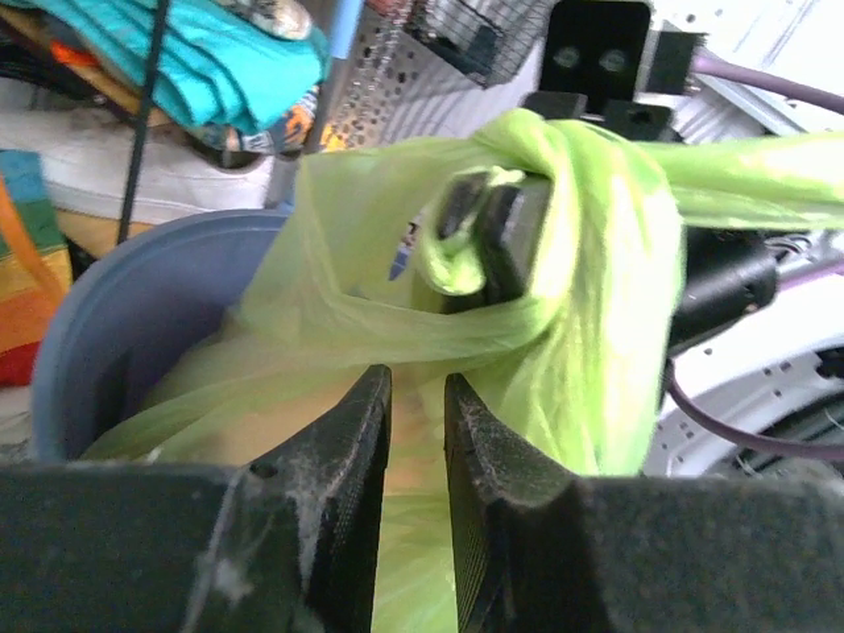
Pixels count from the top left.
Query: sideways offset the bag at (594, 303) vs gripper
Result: 0.041 metres to the right
